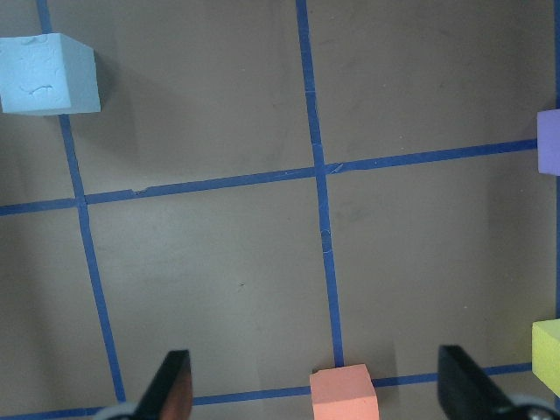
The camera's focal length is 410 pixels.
What's the depth of the surface at column 46, row 156 in this frame? (Unit: centimeters) No need to be exact. Digits only.
=> 41
What's the depth of the surface at column 403, row 75 in this frame? (Unit: centimeters) No need to be exact. Digits only.
=> 39
What's the depth of the surface at column 402, row 330 in this frame? (Unit: centimeters) No need to be exact. Digits only.
=> 43
What's the depth of the surface at column 266, row 401 in this frame? (Unit: centimeters) No need to be exact. Digits only.
=> 45
What's the depth of the surface at column 305, row 120 in this frame? (Unit: centimeters) No need to be exact. Digits only.
=> 40
